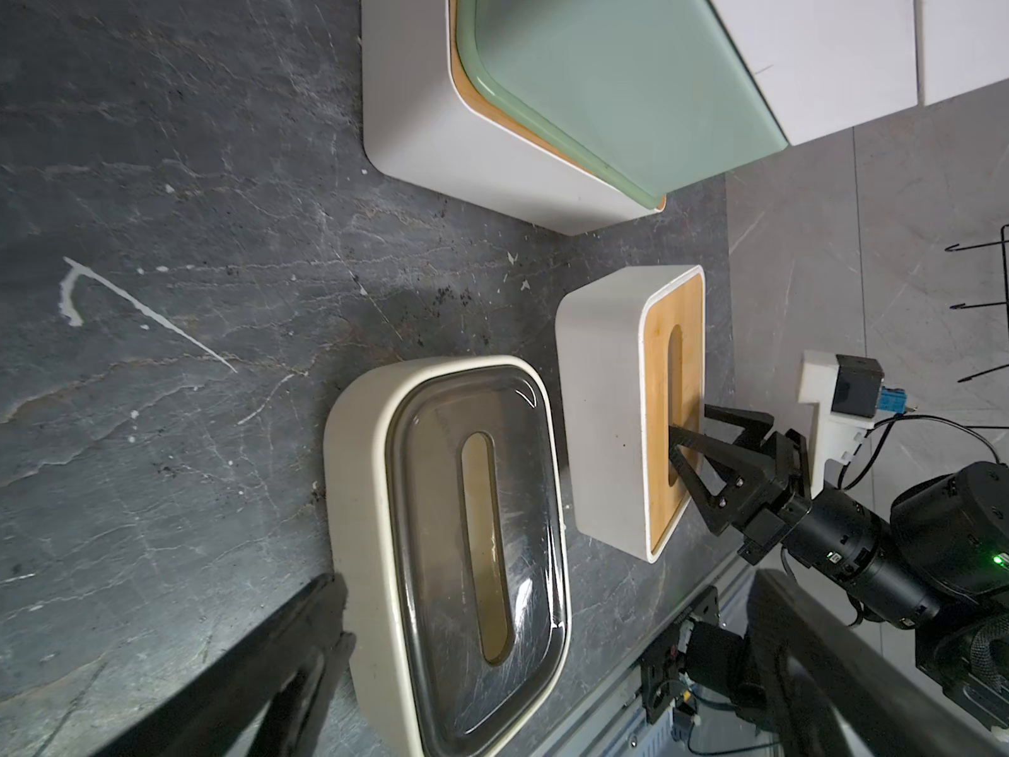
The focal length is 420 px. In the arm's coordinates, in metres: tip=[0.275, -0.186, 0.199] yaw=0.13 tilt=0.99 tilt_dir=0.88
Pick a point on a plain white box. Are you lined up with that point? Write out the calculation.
Plain white box: at (600, 313)
Where the gripper would land if lowered straight down: (285, 504)
Gap right in the picture ≈ 0.134 m
Gap up in the picture ≈ 0.100 m
Picture right, in the arm's axes = (cos(yaw), sin(yaw)) = (cos(0.13), sin(0.13)) = (0.992, 0.130)
Picture up, in the arm's axes = (-sin(yaw), cos(yaw)) = (-0.130, 0.992)
Move = gap right × picture right + gap up × picture up = 0.134 × (0.992, 0.130) + 0.100 × (-0.130, 0.992) = (0.120, 0.117) m
Goal = tip + move = (0.275, -0.186) + (0.120, 0.117) = (0.395, -0.069) m
Length of the move = √(0.120² + 0.117²) = 0.168 m
Lined up (within 0.02 m)? 0.168 ≥ 0.02, so no
